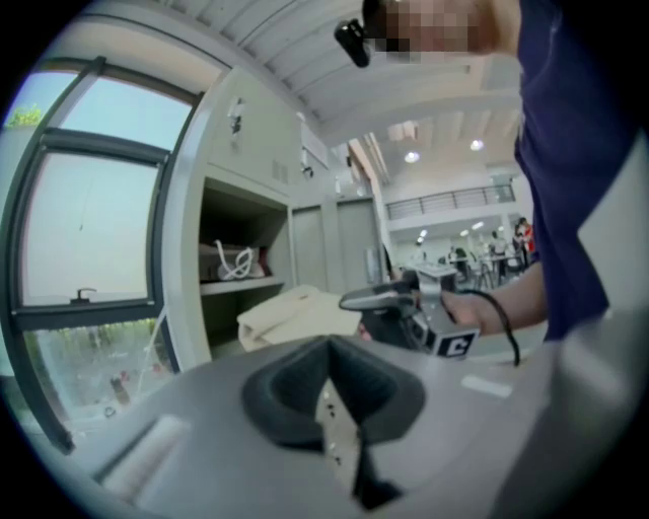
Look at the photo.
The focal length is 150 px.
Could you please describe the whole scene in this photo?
A wide fisheye view shows a bright indoor space with pale cabinets beside a dark-framed window, and a person in a dark blue top on the right holding a gripper-like device. A cream cloth lies near the cabinets, and black gripper jaws are in the foreground. Further back there is a large hall with a railed upper level and a few people in the distance.
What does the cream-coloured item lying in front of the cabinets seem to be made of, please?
Fabric
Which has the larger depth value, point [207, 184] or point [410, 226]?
point [410, 226]
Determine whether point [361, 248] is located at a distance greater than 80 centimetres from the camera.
no
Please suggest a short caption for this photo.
Person holding a gripper device beside cabinets
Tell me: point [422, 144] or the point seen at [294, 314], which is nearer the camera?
the point seen at [294, 314]
